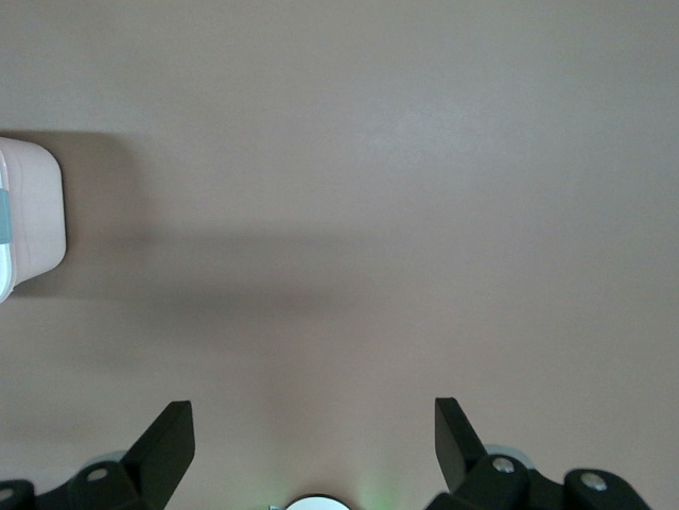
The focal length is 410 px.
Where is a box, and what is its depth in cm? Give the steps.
Location: (33, 211)
Edge pixels: (33, 143), (33, 276)
Size in pixels = 276 - 143 = 133 px
Physical size ≈ 18.5 cm
Distance = focal length * physical size / size in pixels = 410 * 18.5 / 133 = 57.0 cm
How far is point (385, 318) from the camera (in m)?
0.640
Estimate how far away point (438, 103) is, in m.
0.573
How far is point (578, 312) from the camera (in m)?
0.621
